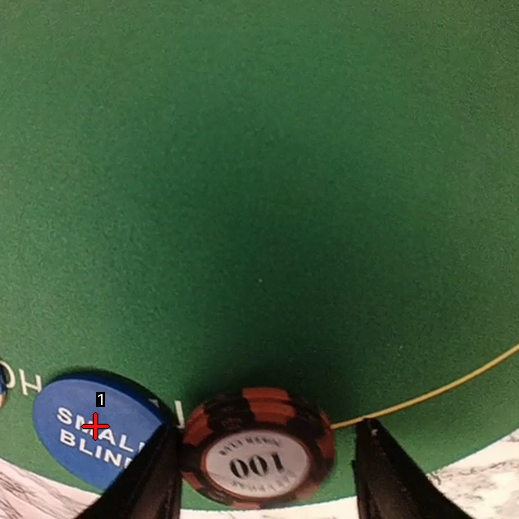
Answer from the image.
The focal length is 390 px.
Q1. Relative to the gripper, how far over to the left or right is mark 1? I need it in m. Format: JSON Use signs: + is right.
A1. {"right_m": -0.051}

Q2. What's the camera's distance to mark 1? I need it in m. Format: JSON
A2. {"result_m": 0.097}

